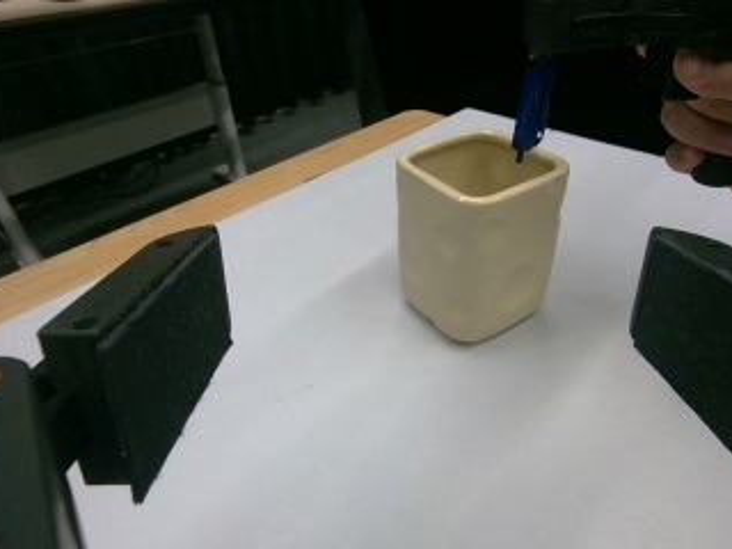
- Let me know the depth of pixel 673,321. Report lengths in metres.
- It's about 0.089 metres away.
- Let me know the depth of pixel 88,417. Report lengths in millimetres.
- It's about 64 millimetres away.
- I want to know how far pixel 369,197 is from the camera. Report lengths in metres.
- Approximately 0.486 metres.
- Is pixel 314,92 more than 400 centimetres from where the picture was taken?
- no
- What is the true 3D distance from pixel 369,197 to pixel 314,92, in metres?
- About 2.349 metres apart.
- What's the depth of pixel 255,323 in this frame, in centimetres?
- I'd estimate 35.5 centimetres.
